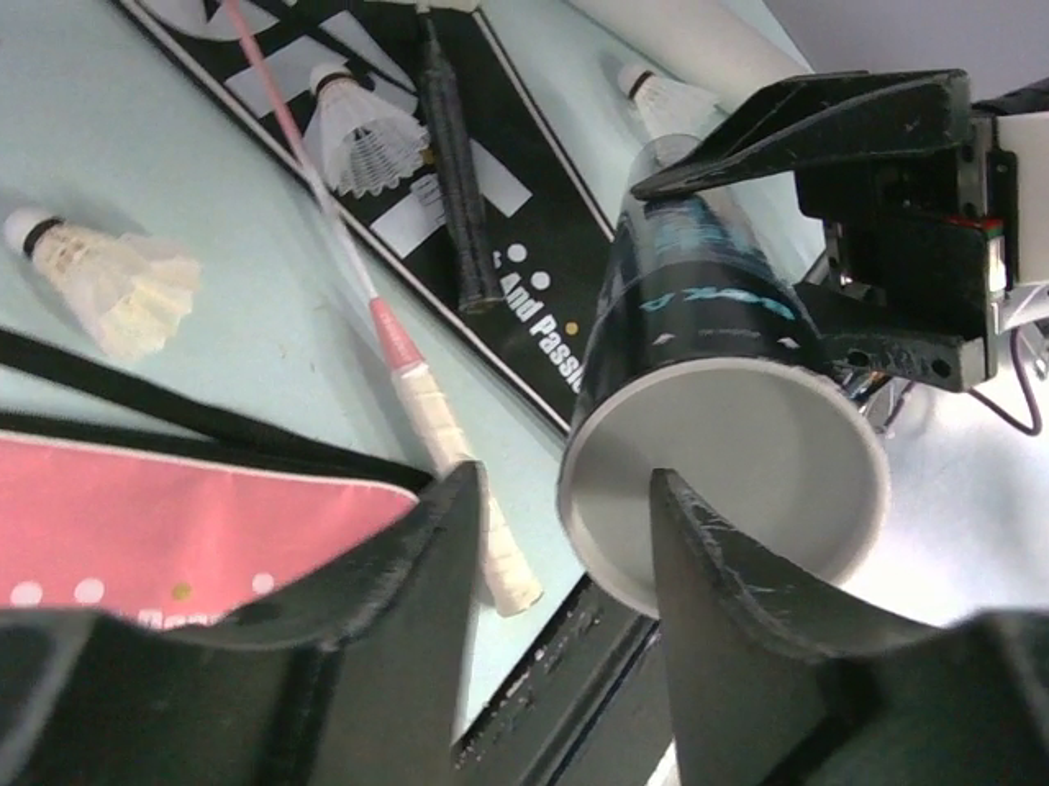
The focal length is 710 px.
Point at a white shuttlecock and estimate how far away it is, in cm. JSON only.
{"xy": [371, 131], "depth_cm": 43.8}
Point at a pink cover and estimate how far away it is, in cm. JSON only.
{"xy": [18, 519], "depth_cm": 32.5}
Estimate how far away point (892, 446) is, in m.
0.660
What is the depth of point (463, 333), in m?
0.456
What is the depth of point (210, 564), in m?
0.357
